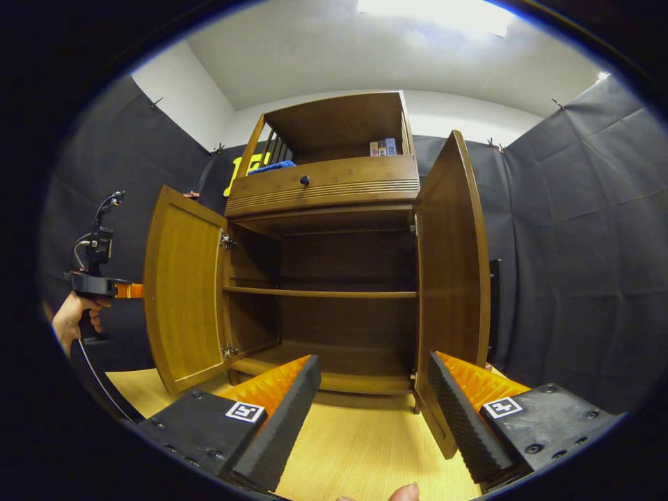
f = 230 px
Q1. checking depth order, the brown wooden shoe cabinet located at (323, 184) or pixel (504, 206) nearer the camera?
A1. The brown wooden shoe cabinet located at (323, 184).

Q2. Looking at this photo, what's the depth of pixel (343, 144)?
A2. 100.1cm.

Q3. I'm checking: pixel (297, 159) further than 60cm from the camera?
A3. Yes.

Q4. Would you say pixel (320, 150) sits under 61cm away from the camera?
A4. No.

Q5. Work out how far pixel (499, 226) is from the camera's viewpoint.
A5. 95.1cm.

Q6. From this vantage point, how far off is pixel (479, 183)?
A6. 102.5cm.

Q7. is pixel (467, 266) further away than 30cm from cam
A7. No.

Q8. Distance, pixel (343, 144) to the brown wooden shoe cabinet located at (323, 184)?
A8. 59.4cm.

